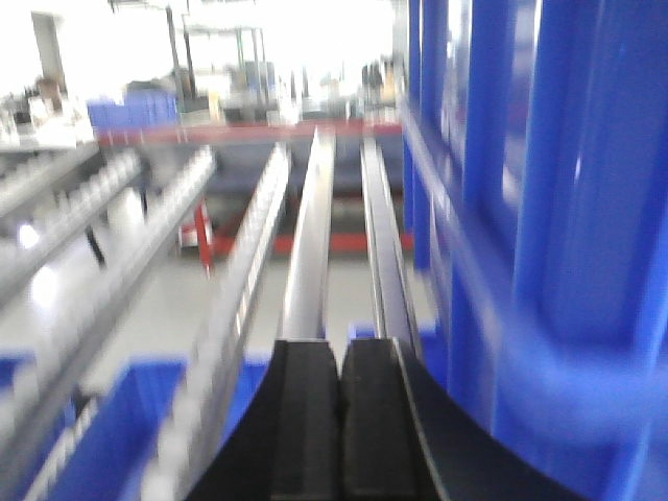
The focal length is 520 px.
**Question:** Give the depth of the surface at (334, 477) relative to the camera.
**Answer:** About 7.2 centimeters

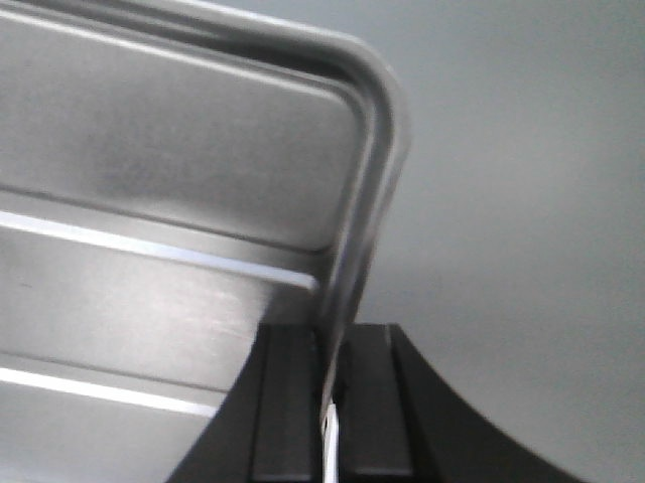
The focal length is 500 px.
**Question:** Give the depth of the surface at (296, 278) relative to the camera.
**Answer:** About 11.8 centimeters

